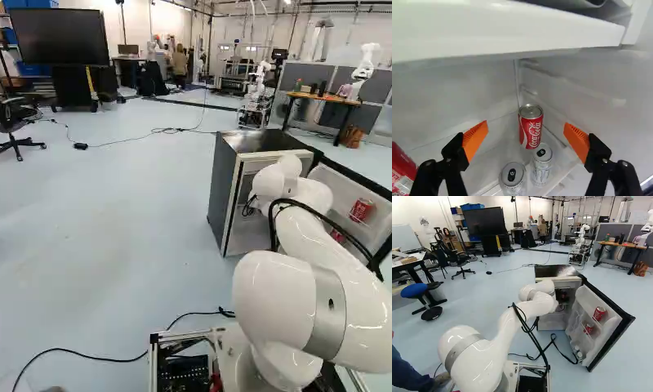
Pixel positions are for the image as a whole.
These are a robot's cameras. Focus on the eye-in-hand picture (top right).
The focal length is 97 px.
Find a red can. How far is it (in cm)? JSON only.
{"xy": [530, 128], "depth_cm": 20.6}
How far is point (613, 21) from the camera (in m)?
0.08
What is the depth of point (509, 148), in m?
0.39
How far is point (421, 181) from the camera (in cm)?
7.7
